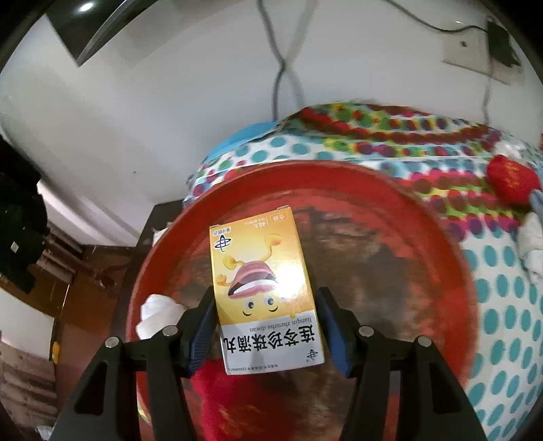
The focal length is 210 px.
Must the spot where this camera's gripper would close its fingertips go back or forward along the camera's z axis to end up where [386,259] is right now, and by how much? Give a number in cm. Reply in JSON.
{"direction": "forward", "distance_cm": 3.6}

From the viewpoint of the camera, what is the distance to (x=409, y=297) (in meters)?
0.14

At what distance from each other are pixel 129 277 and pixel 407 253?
62.7 centimetres

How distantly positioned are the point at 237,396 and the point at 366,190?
212mm

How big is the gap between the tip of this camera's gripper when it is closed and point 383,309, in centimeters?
10.2

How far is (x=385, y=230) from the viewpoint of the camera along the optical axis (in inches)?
7.10

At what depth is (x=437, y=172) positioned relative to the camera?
0.18 meters

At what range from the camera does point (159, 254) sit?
0.22m

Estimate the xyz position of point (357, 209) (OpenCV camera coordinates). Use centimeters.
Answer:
(9.3, -2.6, 20.2)

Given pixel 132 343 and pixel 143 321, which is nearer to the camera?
pixel 132 343

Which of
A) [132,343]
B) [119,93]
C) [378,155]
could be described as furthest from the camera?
[119,93]

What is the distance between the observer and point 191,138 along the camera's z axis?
385 millimetres

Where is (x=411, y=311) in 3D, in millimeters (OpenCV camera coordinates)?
(120, 65, 135)

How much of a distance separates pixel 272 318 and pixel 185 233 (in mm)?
182

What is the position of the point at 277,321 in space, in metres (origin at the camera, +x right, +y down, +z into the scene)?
(0.005, 0.043, 0.097)

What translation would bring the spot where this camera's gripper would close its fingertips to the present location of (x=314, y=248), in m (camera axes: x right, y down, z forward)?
(0.045, -0.021, 0.067)

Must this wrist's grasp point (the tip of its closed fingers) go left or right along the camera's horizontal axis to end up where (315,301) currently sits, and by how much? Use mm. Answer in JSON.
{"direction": "right", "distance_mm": 27}

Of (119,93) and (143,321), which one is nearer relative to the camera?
(143,321)

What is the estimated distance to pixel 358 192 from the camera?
0.20 m

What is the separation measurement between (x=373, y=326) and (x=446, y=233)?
0.319 ft

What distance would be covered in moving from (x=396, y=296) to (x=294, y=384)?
11.2 cm

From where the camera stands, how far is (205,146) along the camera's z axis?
15.76 inches

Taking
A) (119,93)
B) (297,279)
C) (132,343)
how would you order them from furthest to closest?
(119,93)
(297,279)
(132,343)

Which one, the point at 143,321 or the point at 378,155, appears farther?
the point at 378,155

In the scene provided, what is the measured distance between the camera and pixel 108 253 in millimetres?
1377

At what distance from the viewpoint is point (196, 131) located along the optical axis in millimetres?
368

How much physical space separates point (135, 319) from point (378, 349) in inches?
9.01
